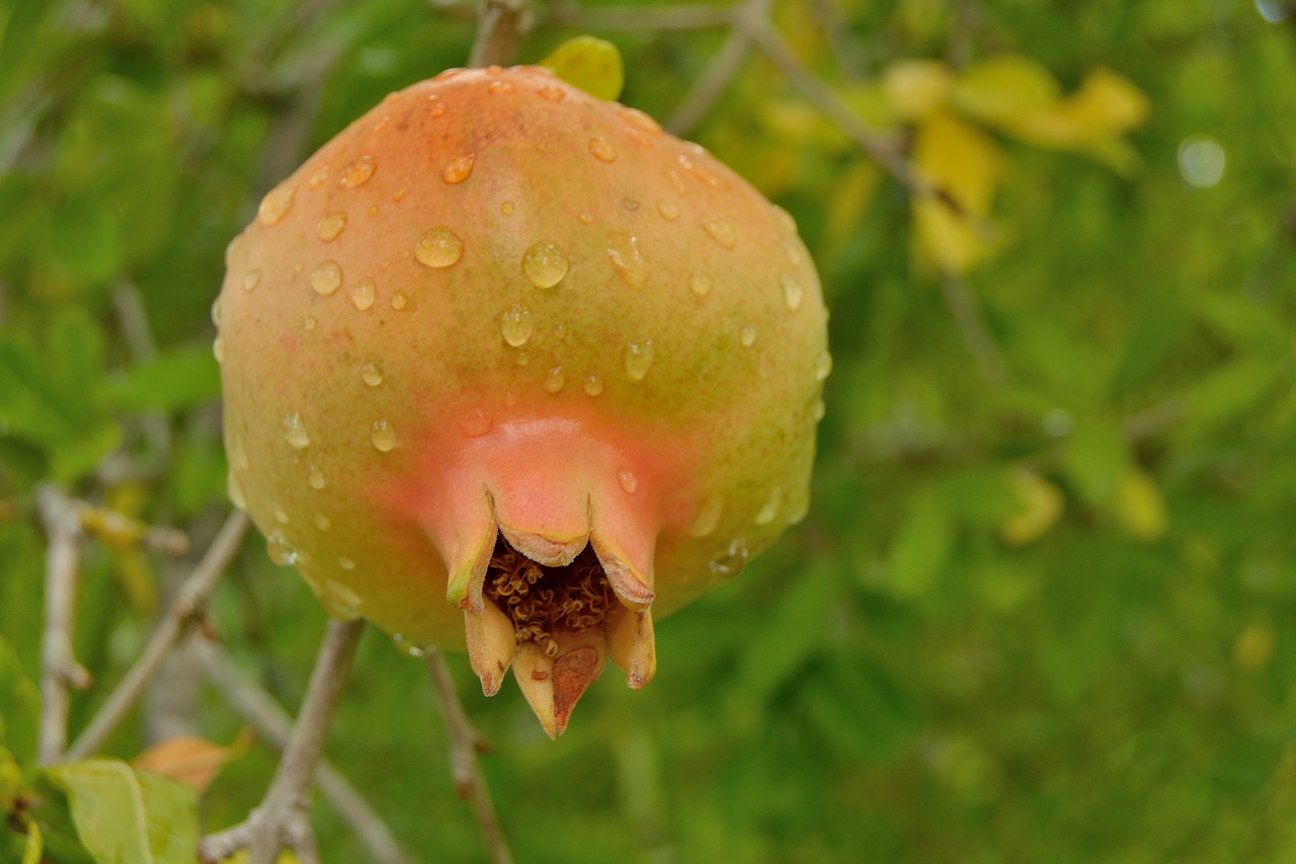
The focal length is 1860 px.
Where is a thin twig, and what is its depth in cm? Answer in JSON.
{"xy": [59, 622], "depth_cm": 33.0}
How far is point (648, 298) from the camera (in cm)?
25.3
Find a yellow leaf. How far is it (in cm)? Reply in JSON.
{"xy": [957, 181], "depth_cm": 43.1}
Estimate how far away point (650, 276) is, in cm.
25.3
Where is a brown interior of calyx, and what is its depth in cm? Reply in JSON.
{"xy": [549, 595], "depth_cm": 25.5}
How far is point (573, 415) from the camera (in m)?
0.25
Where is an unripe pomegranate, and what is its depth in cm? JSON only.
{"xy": [521, 374], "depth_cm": 25.0}
